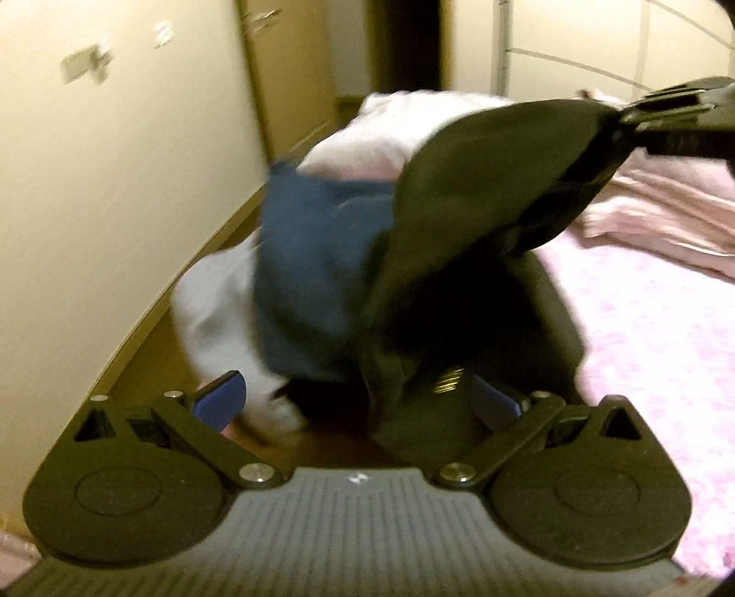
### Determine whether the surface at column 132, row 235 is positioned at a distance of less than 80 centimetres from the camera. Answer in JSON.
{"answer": false}

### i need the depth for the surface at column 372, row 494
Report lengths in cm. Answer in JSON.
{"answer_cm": 5.9}

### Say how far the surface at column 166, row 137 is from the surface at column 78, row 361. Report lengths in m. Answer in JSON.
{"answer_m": 0.885}

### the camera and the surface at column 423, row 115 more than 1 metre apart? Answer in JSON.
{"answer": false}

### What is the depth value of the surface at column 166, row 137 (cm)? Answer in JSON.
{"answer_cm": 104.5}

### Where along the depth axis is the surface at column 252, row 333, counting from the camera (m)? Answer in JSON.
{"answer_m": 0.383}

